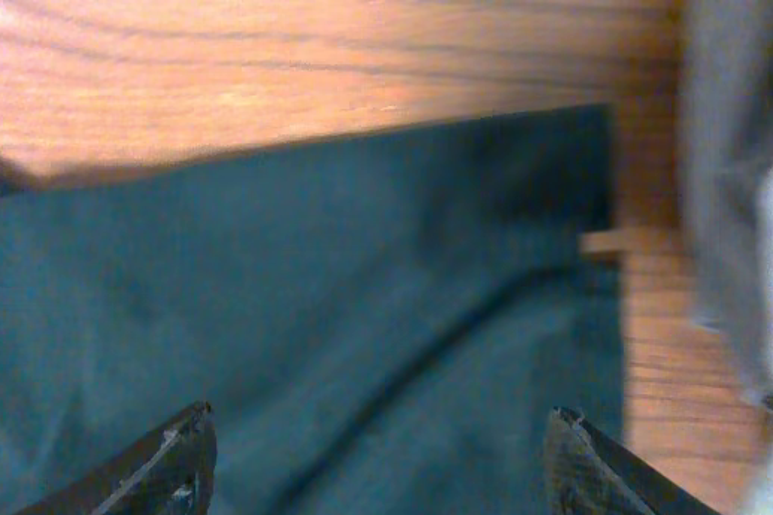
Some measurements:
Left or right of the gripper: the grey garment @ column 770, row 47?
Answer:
Right, judging by the image.
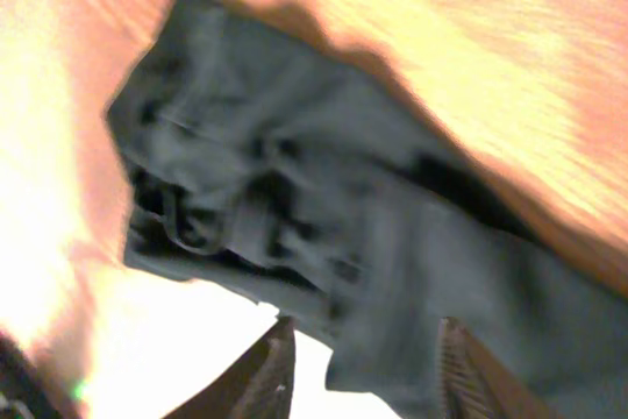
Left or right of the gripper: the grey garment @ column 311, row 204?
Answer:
Left, judging by the image.
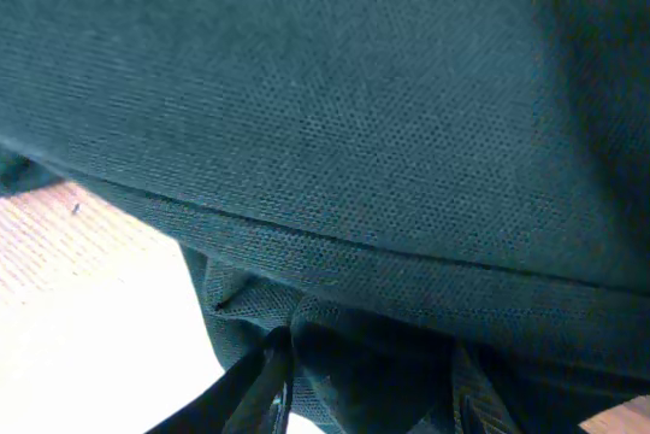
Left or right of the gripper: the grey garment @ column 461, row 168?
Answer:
Right, judging by the image.
